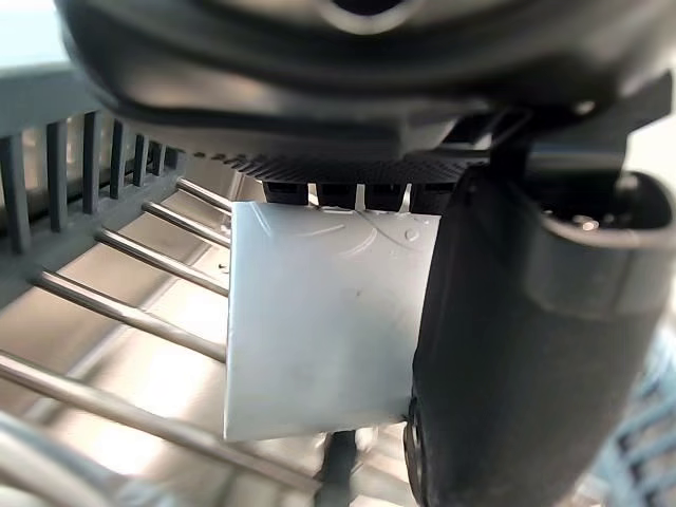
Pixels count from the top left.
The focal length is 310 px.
Say the depth of the surface at (326, 427). Give it in centimetres. Answer in JSON.
Answer:
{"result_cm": 9.0}
Say the depth of the cup at (316, 349). Give it in centimetres. Answer in JSON.
Answer:
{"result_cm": 8.7}
Say the depth of the surface at (385, 415). Give it in centimetres. Answer in JSON.
Answer:
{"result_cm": 9.2}
Say the depth of the surface at (637, 294). Give it in centimetres. Answer in JSON.
Answer:
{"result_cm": 4.4}
Say the depth of the surface at (399, 286). Give it in centimetres. Answer in JSON.
Answer:
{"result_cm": 9.2}
Say the depth of the surface at (597, 64). Give it in centimetres. Answer in JSON.
Answer:
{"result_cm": 4.0}
